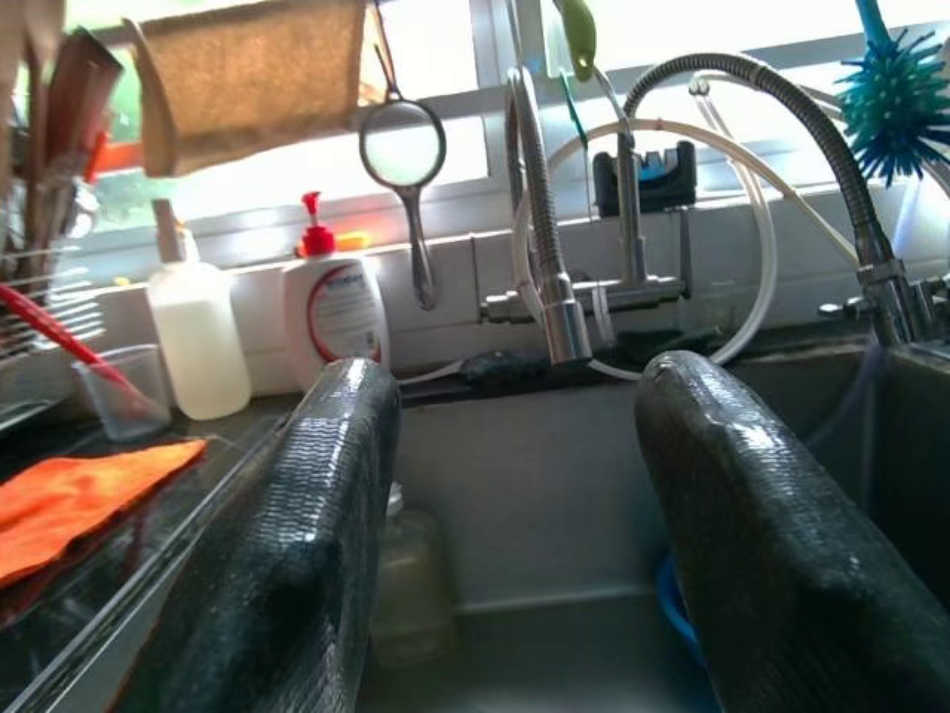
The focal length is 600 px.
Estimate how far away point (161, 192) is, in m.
0.59
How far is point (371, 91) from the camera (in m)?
0.53
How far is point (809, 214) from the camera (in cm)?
47.7
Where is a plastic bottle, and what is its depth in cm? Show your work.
Position in the image: (189, 293)
Edges: (173, 213), (214, 417)
Size in pixels = sqrt((214 - 173)**2 + (417 - 213)**2) = 208 px
Physical size ~ 18.0 cm
Depth = focal length * physical size / size in pixels = 600 * 18.0 / 208 = 51.9 cm
